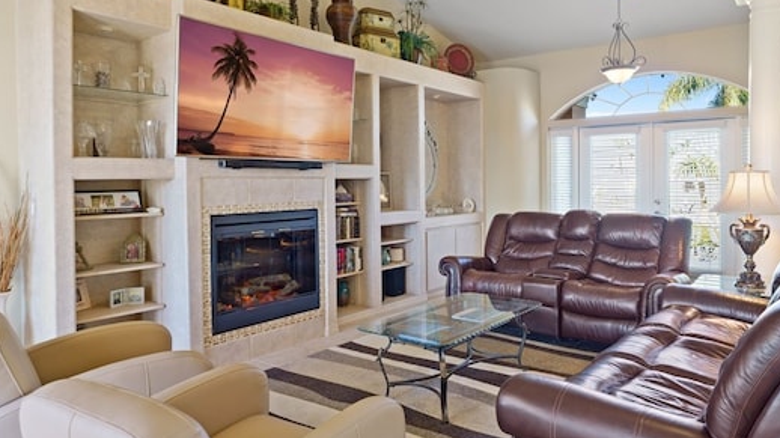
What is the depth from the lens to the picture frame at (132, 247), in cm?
381.6
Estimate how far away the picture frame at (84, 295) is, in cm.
354.5
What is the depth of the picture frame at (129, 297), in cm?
374.2
